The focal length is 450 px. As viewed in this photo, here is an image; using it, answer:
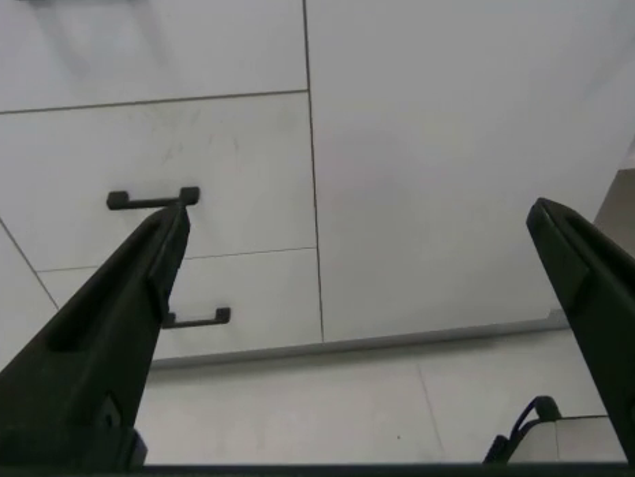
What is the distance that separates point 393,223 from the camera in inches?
23.18

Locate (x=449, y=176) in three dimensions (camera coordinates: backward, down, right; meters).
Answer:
(-0.548, -0.076, 0.164)

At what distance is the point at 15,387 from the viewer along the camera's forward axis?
0.073 meters

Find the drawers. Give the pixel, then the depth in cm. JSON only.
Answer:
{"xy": [141, 142], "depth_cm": 48.8}

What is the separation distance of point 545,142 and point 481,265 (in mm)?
203

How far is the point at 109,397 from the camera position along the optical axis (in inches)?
3.23

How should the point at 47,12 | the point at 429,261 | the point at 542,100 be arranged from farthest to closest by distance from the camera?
the point at 429,261, the point at 542,100, the point at 47,12

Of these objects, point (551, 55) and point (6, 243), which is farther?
point (6, 243)

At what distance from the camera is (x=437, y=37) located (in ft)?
1.438

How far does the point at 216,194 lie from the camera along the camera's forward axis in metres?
0.536

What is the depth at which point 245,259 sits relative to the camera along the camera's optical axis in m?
0.606

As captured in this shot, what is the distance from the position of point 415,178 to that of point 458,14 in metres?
0.186

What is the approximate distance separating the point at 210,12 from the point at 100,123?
0.166 m

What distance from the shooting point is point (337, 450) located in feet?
2.337

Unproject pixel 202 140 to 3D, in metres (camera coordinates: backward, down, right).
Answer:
(-0.490, -0.107, -0.123)

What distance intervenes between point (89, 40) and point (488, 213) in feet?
1.628

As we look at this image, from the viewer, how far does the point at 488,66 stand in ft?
1.514

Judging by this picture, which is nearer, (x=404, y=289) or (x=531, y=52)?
(x=531, y=52)
